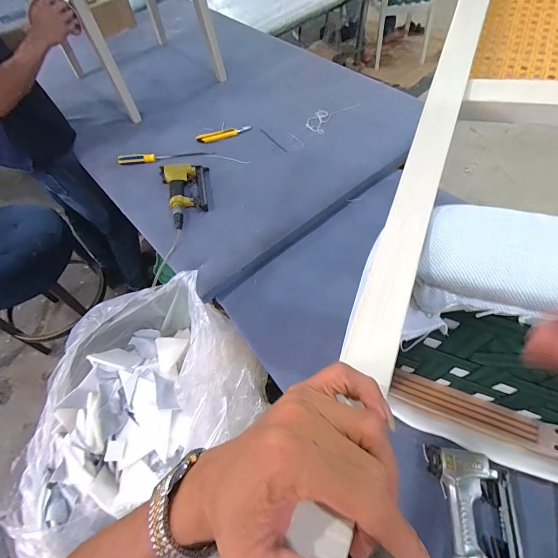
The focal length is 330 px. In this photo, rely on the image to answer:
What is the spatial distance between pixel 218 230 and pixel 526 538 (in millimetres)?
872

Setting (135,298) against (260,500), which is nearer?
(260,500)

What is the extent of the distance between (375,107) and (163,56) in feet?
3.174

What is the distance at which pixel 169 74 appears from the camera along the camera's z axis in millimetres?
1325

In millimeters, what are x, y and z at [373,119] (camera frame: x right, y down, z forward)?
(307, -518, 1063)

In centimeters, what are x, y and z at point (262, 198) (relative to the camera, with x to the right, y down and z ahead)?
(-4.7, -23.0, 93.2)

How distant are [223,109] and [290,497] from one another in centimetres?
132.4

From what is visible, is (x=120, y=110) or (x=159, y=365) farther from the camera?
(x=120, y=110)

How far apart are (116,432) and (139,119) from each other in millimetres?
1067

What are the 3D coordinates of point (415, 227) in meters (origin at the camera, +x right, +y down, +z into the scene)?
(0.121, -0.046, 0.290)

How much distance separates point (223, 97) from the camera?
1.261 meters

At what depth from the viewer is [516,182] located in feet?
6.881

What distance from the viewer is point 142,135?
1132 millimetres

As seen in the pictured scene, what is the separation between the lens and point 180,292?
2.895 feet

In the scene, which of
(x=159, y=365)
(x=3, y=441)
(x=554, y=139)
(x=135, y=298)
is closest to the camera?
(x=135, y=298)

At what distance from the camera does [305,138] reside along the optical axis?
108.3 centimetres

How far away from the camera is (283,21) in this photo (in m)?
1.875

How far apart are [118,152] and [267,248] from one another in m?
0.645

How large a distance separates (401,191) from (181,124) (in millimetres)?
1063

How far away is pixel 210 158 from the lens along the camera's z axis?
3.375ft

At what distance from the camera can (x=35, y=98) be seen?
1.005 m

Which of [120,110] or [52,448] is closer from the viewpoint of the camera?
[52,448]

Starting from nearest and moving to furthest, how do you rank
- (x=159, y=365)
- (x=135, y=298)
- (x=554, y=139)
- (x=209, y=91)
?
(x=135, y=298) → (x=159, y=365) → (x=209, y=91) → (x=554, y=139)
